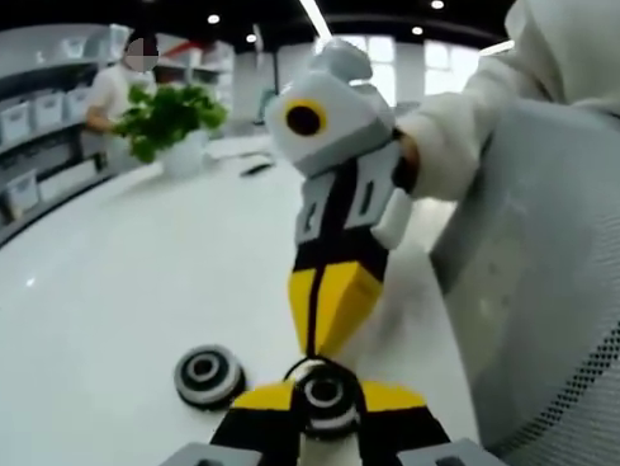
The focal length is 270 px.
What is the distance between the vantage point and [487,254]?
0.657 feet

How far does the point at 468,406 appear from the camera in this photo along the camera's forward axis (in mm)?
113

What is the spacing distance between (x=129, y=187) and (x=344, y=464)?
91.6 cm

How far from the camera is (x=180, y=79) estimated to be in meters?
2.891

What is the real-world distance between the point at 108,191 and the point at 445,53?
5.453 metres

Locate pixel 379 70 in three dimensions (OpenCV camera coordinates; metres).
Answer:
(1.228, -3.010, 4.213)

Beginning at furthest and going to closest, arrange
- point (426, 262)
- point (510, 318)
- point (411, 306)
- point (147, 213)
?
point (147, 213) → point (426, 262) → point (411, 306) → point (510, 318)

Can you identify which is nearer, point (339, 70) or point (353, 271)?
point (353, 271)

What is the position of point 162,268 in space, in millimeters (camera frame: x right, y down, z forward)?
(-167, 37, 272)

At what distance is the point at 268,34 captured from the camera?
4.220 metres

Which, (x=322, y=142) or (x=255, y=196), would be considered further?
(x=255, y=196)

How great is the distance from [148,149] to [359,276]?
0.767 m

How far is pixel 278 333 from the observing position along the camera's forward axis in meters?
0.183

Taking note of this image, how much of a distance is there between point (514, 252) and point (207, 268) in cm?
28.6

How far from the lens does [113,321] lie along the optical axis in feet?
0.630

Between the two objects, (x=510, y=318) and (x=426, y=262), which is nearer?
(x=510, y=318)

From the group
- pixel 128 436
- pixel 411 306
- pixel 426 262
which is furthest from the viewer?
pixel 426 262

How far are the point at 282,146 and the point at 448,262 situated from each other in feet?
0.646

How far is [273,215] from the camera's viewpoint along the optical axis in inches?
15.26

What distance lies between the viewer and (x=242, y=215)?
39.4 cm

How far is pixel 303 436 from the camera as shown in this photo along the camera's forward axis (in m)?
0.112

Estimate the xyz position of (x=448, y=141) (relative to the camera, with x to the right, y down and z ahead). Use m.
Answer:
(0.118, -0.082, 0.204)
